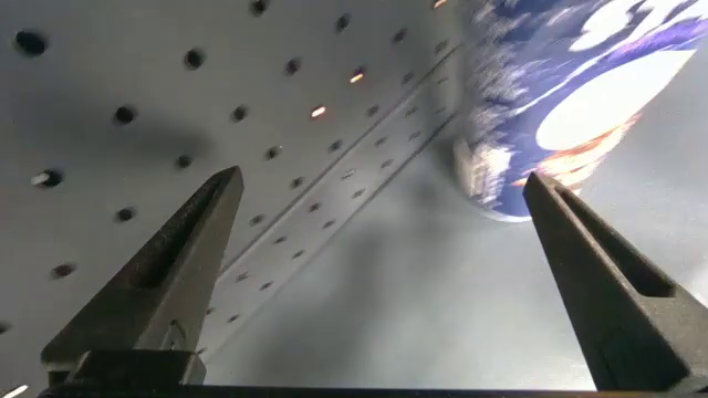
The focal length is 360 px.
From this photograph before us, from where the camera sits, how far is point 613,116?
13.2 centimetres

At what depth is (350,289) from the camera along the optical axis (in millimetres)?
204

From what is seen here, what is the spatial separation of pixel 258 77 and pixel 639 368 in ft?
0.417

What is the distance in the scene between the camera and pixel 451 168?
0.221 metres

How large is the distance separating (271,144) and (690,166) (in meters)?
0.225

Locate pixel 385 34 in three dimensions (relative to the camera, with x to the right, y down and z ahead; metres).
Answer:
(0.013, -0.069, 0.149)

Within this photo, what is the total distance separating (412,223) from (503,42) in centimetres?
11.7

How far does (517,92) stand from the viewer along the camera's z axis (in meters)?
0.127

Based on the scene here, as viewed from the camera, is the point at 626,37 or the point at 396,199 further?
the point at 396,199

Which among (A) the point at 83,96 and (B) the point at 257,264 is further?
(B) the point at 257,264

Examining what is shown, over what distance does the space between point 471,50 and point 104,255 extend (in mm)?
146

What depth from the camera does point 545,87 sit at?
0.120 metres

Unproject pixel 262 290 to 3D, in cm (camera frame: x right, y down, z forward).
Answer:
(-5.0, 4.8, 19.9)

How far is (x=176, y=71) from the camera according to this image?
10.0 centimetres

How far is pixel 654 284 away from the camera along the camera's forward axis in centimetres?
8.3

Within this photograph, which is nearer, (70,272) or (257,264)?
(70,272)

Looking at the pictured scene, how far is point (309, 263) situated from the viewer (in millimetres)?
214

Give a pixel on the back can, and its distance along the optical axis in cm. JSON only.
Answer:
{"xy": [564, 90], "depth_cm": 12.0}
